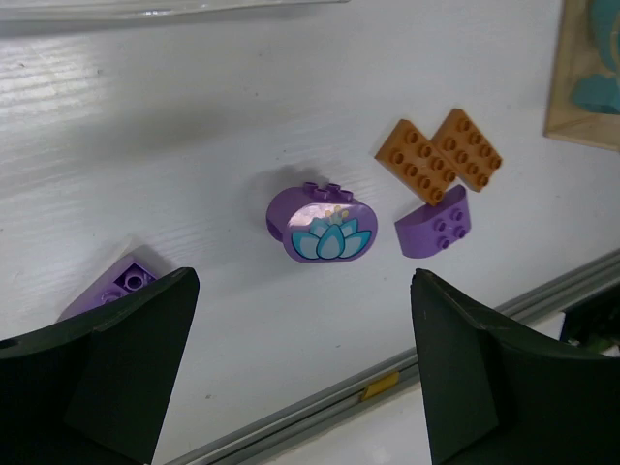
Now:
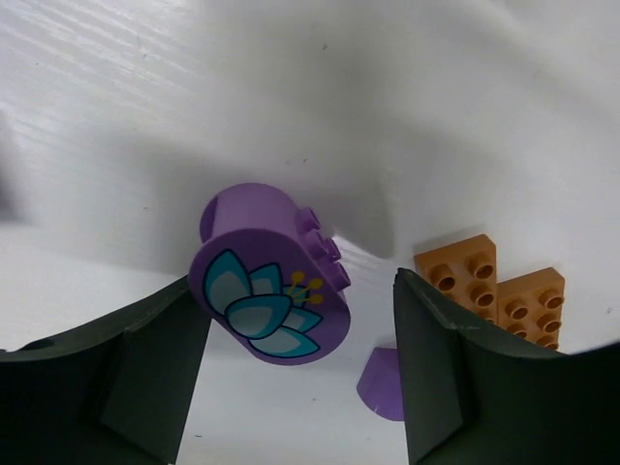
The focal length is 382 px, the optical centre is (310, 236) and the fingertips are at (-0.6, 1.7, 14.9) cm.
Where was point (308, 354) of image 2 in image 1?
[369, 238]
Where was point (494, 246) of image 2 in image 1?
[409, 122]
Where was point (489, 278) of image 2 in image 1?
[420, 139]
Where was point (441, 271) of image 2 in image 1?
[393, 154]
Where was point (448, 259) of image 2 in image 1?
[392, 145]
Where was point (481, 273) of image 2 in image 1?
[414, 139]
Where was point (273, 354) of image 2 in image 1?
[355, 253]
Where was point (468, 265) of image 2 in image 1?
[404, 141]
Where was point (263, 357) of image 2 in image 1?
[352, 259]
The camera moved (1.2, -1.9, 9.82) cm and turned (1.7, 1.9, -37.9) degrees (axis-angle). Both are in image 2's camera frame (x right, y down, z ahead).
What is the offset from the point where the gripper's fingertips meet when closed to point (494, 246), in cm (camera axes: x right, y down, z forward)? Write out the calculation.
Match in image 1: (409, 122)
Lens distortion: small
Without the rotation = (409, 122) rotated by (-1.7, -1.9, 37.9) degrees = (441, 214)
Disparity in x = 441 - 494 = -53 px
Pixels from centre = 441 - 310 = 131 px
Depth = (focal length * move right - pixels from centre * move ahead) / disparity = (382 * 1.2 - 131 * 9.82) / (-53) = (458.4 - 1286.42) / (-53) = -828.02 / (-53) = 15.6 cm
Right of the camera = (x - centre x) * depth / focal length = (494 - 310) * 15.6 / 382 = 7.5 cm
Down from the camera = (y - centre y) * depth / focal length = (246 - 236) * 15.6 / 382 = 0.4 cm
From the fingertips = (right, down, depth) - fingertips = (7.5, 0.4, 15.6) - (-0.6, 1.7, 14.9) = (8.1, -1.3, 0.7) cm
Between the fingers? no
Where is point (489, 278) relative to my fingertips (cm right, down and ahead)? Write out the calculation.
Match in image 1: (420, 139)
Lens distortion: small
Without the rotation = (420, 139) rotated by (-1.7, -1.9, 37.9) degrees = (439, 234)
Disparity in x = 439 - 489 = -50 px
Pixels from centre = 439 - 310 = 129 px
Depth = (focal length * move right - pixels from centre * move ahead) / disparity = (382 * 1.2 - 129 * 9.82) / (-50) = (458.4 - 1266.78) / (-50) = -808.38 / (-50) = 16.2 cm
Right of the camera = (x - centre x) * depth / focal length = (489 - 310) * 16.2 / 382 = 7.6 cm
Down from the camera = (y - centre y) * depth / focal length = (278 - 236) * 16.2 / 382 = 1.8 cm
From the fingertips = (right, down, depth) - fingertips = (7.6, 1.8, 16.2) - (-0.6, 1.7, 14.9) = (8.2, 0.1, 1.3) cm
Between the fingers? no
